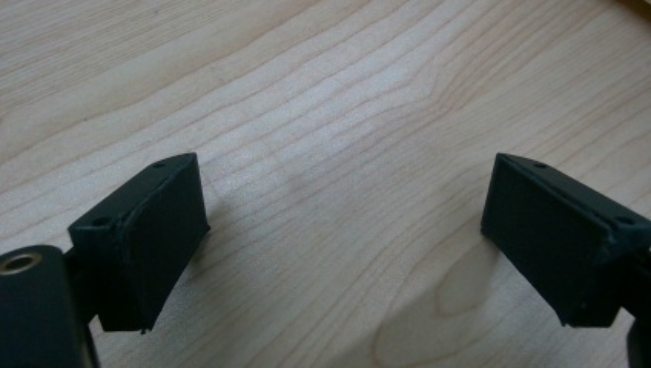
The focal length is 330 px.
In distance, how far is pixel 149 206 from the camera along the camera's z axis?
6.5 centimetres

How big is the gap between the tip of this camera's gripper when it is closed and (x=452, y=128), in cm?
4.2

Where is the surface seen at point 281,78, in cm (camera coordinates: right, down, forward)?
(-1.5, -3.8, 12.1)

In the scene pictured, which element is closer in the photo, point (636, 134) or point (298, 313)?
point (298, 313)

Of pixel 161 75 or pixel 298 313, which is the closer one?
pixel 298 313

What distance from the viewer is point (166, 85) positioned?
0.118 meters

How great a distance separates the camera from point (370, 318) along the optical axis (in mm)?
90

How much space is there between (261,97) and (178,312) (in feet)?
0.240

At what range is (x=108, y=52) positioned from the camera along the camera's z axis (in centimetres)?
12.3

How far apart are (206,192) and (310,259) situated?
0.039m

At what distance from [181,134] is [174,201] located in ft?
0.146

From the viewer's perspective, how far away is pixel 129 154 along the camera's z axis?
0.108 m

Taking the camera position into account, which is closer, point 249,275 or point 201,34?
point 249,275

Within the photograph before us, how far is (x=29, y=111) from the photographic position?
0.113 metres

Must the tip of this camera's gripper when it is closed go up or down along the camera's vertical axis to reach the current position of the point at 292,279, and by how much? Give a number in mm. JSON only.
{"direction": "down", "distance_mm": 21}

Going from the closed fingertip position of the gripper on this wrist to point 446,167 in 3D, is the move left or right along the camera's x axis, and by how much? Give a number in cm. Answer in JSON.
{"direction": "right", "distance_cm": 2.9}

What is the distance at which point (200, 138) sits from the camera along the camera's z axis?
0.110m

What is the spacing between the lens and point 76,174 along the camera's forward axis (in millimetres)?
104

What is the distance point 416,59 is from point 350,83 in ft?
0.093

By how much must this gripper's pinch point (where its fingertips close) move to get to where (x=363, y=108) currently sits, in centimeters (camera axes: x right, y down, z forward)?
(0.3, -3.3, 0.4)

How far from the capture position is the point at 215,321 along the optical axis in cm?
8.9

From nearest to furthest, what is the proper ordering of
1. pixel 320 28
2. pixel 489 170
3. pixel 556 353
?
pixel 556 353 → pixel 489 170 → pixel 320 28

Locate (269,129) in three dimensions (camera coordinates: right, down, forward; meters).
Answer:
(-0.018, -0.018, 0.112)

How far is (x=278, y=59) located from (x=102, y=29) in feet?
0.231

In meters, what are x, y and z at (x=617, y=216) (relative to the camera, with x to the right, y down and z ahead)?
(0.054, 0.006, 0.060)

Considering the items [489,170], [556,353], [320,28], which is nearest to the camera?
[556,353]

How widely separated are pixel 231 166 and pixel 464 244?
0.076m
